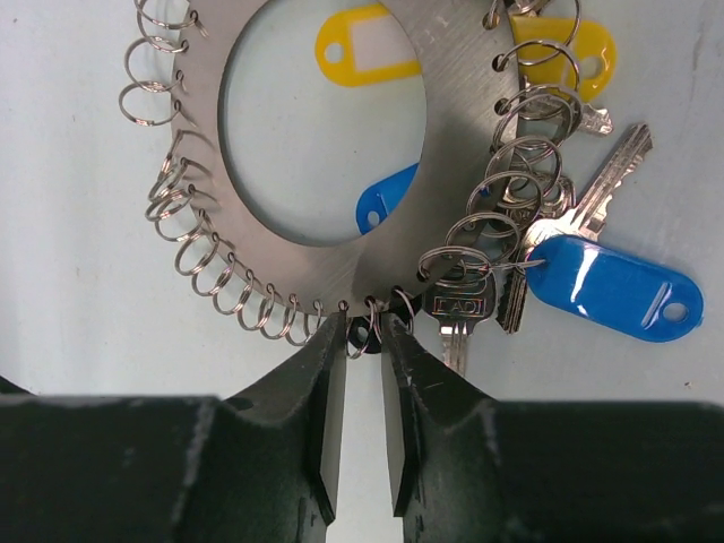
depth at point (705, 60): 114 millimeters
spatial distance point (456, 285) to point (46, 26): 224 millimeters
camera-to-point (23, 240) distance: 249 millimeters
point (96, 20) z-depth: 193 millimeters
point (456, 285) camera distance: 146 millimeters
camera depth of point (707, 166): 119 millimeters
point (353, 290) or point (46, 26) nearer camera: point (353, 290)
